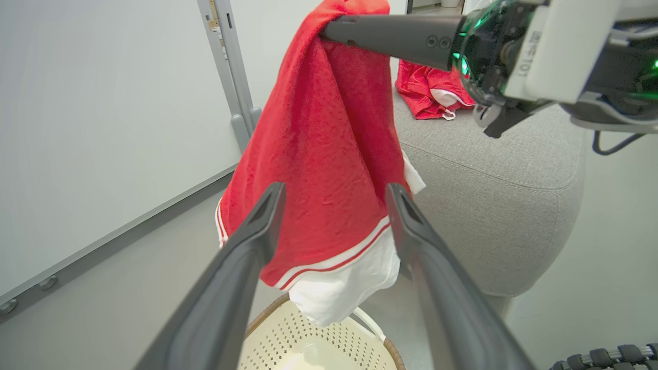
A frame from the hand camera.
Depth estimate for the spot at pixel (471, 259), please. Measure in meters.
roughly 0.418m

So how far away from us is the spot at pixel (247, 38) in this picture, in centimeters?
roughly 69.8cm

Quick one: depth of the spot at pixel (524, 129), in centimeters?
roughly 40.6cm

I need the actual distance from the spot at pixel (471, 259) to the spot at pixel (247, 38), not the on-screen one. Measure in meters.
roughly 0.757m

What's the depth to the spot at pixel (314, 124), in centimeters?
roughly 15.0cm

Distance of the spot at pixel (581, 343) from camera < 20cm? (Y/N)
N

